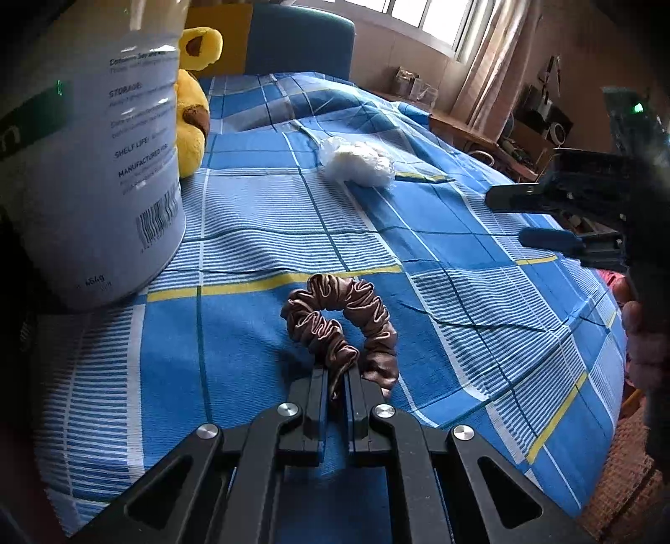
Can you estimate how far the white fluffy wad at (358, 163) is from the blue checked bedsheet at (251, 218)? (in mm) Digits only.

112

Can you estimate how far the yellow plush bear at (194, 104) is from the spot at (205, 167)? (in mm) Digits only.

69

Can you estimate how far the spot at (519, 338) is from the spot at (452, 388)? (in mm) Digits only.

91

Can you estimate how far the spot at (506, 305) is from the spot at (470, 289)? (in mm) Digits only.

42

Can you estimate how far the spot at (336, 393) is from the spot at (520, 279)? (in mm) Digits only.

238

